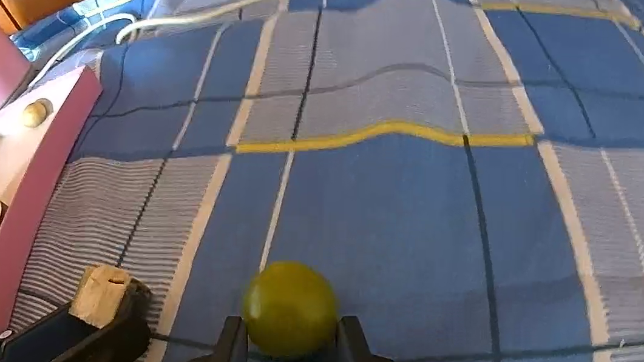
[INFO] the green fruit near (290,307) physical width (metres): 0.032
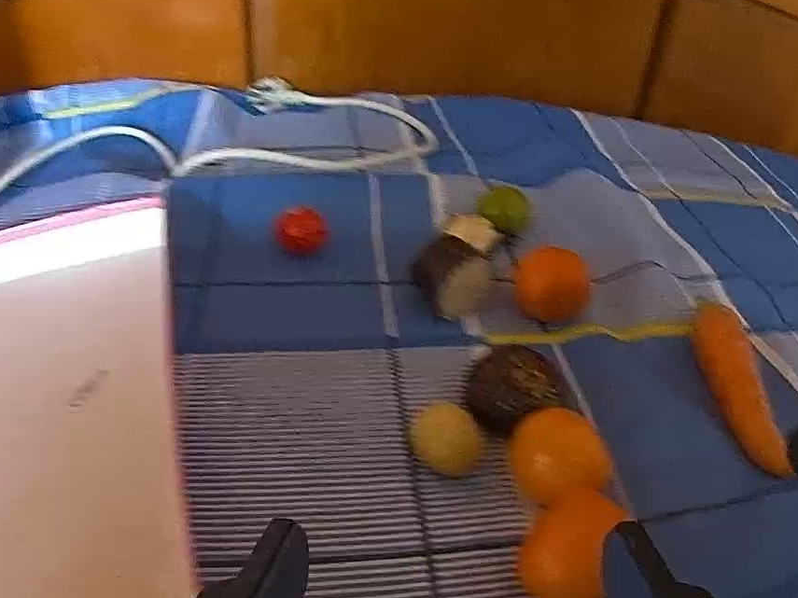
[INFO] the small yellow fruit near (445,438) physical width (metres): 0.029
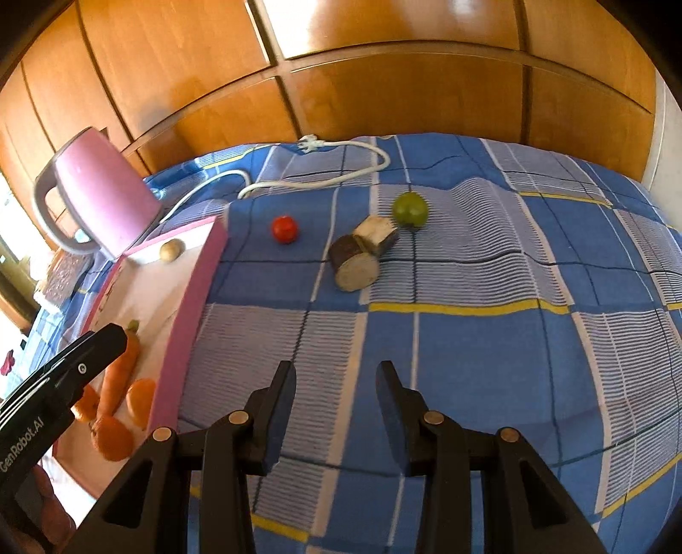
[INFO] the red tomato near (284,229) physical width (metres): 0.027
